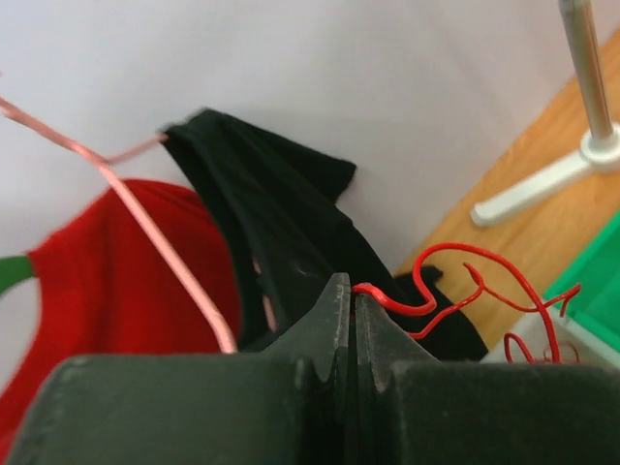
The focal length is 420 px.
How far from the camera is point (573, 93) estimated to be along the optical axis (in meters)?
0.583

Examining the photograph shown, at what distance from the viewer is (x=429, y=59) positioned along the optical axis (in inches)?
19.71

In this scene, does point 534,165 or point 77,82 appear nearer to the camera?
point 77,82

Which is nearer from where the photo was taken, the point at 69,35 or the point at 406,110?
the point at 69,35

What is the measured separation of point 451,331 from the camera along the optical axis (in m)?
0.508

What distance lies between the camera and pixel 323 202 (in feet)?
1.477

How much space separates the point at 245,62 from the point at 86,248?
0.238 metres

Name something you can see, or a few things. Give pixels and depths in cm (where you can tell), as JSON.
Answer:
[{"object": "black garment", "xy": [276, 213], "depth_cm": 34.6}, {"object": "thin red cable", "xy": [480, 286]}]

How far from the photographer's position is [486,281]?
530mm

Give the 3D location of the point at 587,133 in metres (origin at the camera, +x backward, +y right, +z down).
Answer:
(-0.498, 0.356, -0.128)

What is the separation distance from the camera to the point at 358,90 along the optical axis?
1.593 ft

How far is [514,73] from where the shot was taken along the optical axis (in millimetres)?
556

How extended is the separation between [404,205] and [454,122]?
13.4cm

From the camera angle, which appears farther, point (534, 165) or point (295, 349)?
point (534, 165)

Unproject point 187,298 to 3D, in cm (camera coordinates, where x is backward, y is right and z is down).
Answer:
(-34.0, -9.5, 5.2)

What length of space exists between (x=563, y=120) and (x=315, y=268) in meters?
0.474

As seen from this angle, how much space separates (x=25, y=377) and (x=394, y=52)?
451mm

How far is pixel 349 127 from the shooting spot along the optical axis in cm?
50.4
